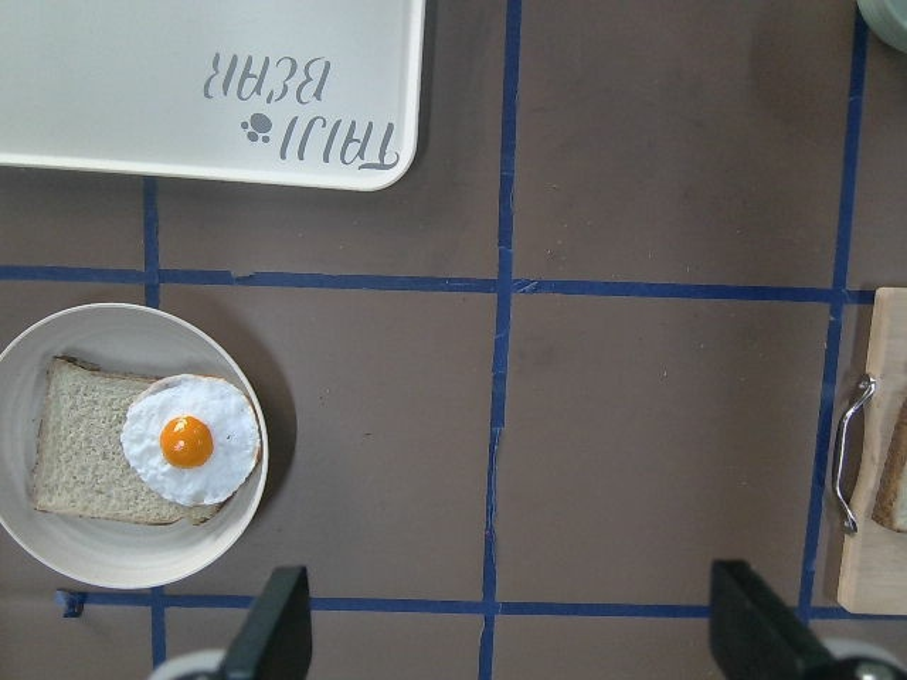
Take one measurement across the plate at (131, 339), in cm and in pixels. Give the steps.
Actual size ~ 19.8 cm
Edges: (133, 305), (133, 588)
Apparent size = 588 - 305 = 283 px
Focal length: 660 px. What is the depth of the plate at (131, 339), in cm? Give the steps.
Depth = focal length * actual size / apparent size = 660 * 19.8 / 283 = 46.2 cm
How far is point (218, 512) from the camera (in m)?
0.46
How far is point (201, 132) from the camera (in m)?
0.45
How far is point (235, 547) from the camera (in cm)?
48.0
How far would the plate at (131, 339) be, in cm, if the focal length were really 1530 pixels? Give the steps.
Depth = focal length * actual size / apparent size = 1530 * 19.8 / 283 = 107.0 cm
